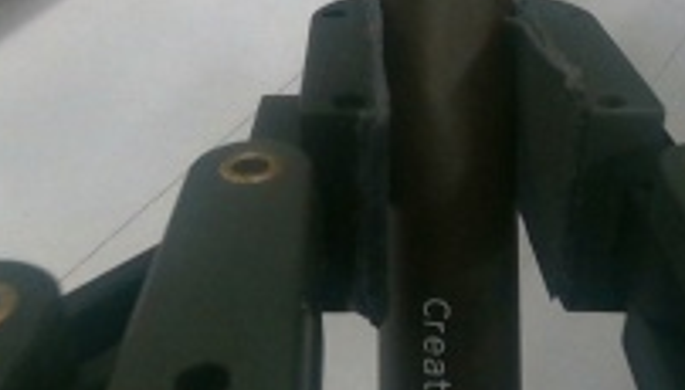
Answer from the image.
[request] Looking at this photo, is pixel (228, 195) farther from the camera than pixel (415, 388)?
A: No B: Yes
[reply] A
[request] At what distance from the camera does pixel (96, 69) appear?
A: 16.6 inches B: 30.0 inches C: 54.4 inches D: 9.1 inches
[reply] D
[request] For this image, determine the depth of pixel (605, 76).
A: 2.2 inches B: 1.4 inches C: 5.1 inches D: 3.3 inches
[reply] D
[request] How much is the distance from pixel (228, 195) to pixel (96, 69)?
A: 4.9 inches B: 6.8 inches
[reply] B
